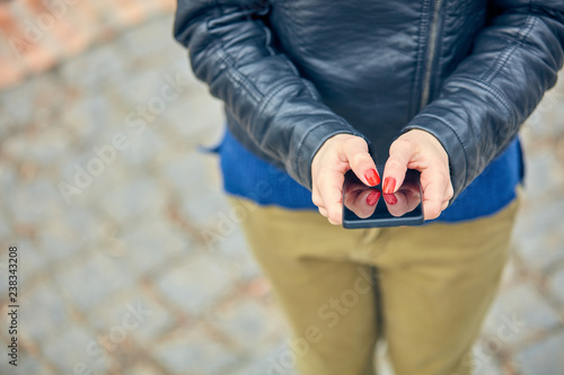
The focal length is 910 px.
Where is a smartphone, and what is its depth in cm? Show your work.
Location: (381, 203)
Endpoints: (343, 204), (421, 202)
Apparent span = √((421 - 343)² + (204 - 202)²) = 78 px
Physical span ≈ 7.3 cm
Distance from the camera = focal length · physical span / apparent span = 910 · 7.3 / 78 = 85.2 cm
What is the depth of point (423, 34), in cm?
91.5
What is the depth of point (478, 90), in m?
0.902
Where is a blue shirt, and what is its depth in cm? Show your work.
Location: (299, 198)
Endpoints: (225, 176), (513, 189)
Apparent span = √((513 - 225)² + (189 - 176)²) = 288 px
Physical span ≈ 32.4 cm
Distance from the camera = focal length · physical span / apparent span = 910 · 32.4 / 288 = 102.4 cm
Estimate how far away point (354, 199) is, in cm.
85.4
